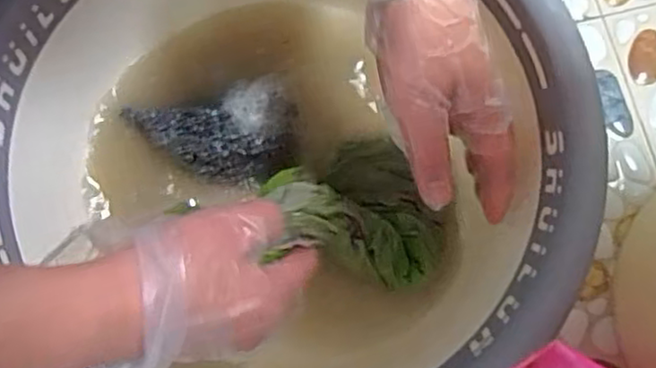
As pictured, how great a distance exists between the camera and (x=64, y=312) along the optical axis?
264 mm

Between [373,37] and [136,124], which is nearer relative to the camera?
[373,37]

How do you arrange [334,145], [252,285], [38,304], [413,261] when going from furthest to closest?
[334,145]
[413,261]
[252,285]
[38,304]

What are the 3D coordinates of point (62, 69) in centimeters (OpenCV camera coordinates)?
(-17.5, -7.6, 44.0)

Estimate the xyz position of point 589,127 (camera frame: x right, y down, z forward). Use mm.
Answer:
(138, -30, 350)

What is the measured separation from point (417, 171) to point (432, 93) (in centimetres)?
4.1

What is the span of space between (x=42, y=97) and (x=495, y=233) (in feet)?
1.01

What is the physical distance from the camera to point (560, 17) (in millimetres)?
365

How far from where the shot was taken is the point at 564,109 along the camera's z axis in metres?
0.36

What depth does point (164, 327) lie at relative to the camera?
284 millimetres

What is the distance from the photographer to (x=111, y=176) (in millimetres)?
446

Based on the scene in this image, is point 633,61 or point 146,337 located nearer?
point 146,337

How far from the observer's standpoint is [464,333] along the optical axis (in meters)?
0.42

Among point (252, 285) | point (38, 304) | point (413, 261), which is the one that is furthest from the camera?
point (413, 261)

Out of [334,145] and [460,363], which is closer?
[460,363]

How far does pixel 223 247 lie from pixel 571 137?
19.1 centimetres

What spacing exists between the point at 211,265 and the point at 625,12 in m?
0.37

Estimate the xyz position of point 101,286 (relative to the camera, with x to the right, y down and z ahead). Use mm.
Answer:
(-92, 42, 274)

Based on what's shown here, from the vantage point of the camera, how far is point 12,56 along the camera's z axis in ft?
1.26

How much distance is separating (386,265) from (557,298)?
12.2 cm

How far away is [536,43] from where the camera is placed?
372 mm

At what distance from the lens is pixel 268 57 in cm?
46.4

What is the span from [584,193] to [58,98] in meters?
0.33
